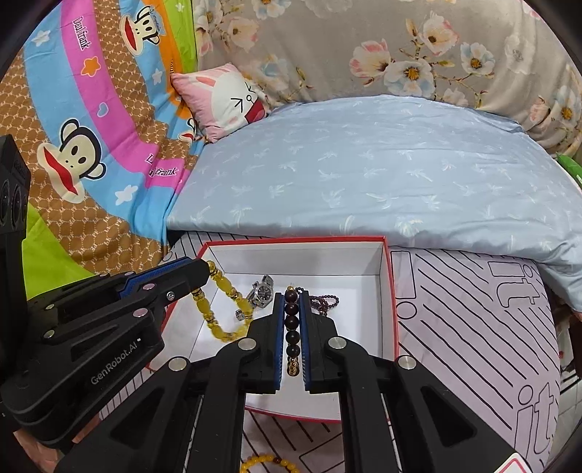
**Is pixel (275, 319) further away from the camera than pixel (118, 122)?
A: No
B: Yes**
A

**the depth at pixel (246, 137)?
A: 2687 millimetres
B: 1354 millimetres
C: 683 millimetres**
C

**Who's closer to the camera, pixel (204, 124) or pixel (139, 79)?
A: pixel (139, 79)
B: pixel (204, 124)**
A

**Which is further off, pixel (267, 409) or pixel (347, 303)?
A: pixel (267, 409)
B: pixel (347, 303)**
B

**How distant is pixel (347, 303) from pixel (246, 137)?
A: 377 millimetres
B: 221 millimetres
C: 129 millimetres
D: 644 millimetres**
D

